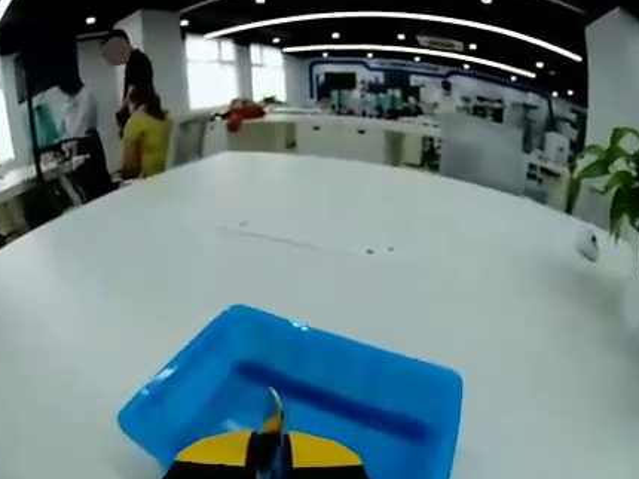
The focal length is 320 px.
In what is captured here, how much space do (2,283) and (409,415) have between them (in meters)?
0.569

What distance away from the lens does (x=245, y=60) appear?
515.5 cm

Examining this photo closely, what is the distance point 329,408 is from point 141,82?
2346 millimetres

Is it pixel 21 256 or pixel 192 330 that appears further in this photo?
pixel 21 256

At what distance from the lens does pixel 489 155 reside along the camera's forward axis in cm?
129.5

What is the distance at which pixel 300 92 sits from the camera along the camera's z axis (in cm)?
531.9

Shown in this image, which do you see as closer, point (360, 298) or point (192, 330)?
point (192, 330)

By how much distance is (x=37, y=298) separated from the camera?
0.275 meters

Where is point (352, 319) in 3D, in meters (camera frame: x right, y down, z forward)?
(0.033, 0.075, 0.290)

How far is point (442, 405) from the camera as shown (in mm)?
164

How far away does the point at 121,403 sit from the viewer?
0.575 ft

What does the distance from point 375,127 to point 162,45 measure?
2.865 m

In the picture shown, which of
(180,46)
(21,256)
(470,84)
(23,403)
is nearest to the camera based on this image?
(23,403)

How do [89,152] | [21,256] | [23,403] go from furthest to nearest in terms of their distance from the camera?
1. [89,152]
2. [21,256]
3. [23,403]

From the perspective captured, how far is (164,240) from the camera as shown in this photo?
427 mm

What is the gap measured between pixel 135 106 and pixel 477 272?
1.896 meters

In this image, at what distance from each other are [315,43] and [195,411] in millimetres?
6232

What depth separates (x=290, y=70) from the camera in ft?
17.118

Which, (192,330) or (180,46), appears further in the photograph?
(180,46)

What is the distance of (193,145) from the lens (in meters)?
1.672

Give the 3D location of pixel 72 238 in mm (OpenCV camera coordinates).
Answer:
(-440, -15, 437)

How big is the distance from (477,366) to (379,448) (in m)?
0.124

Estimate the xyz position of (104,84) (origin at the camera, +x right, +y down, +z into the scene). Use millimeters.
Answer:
(-2711, -2219, 3095)
